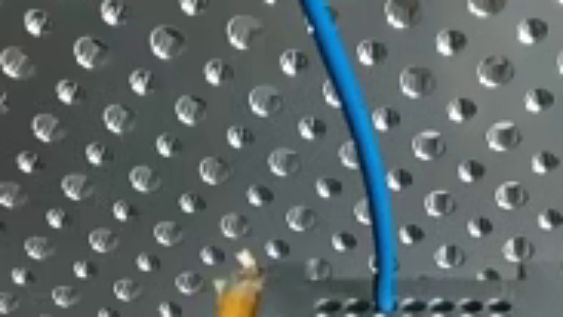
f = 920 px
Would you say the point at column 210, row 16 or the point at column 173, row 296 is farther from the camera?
The point at column 173, row 296

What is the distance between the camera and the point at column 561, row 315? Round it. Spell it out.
Eleven centimetres

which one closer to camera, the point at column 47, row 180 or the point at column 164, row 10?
The point at column 164, row 10

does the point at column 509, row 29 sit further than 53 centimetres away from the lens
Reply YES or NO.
NO

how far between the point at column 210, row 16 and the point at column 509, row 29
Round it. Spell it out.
Seven centimetres

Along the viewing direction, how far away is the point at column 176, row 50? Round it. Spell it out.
Twenty-four centimetres

